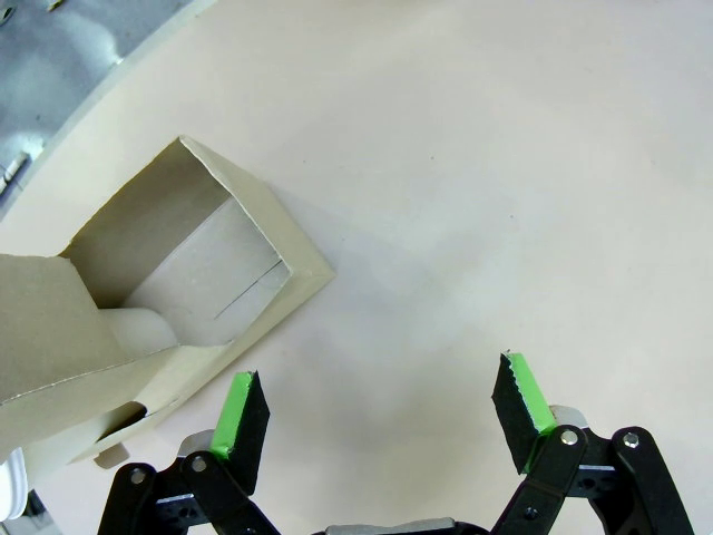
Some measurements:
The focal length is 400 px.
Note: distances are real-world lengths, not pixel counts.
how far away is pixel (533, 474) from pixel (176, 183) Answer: Just about 20.6 centimetres.
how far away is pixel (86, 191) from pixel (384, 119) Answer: Just about 24.3 centimetres.
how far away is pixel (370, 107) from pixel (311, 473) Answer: Just about 23.7 centimetres.
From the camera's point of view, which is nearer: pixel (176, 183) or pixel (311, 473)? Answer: Should be pixel (176, 183).
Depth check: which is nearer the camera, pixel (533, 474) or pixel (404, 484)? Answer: That would be pixel (533, 474).
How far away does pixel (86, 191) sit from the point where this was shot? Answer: 27.6 centimetres or so.
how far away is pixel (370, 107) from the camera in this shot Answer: Estimated at 24.5 centimetres.
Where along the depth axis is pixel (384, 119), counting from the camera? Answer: Estimated at 24.3 centimetres.
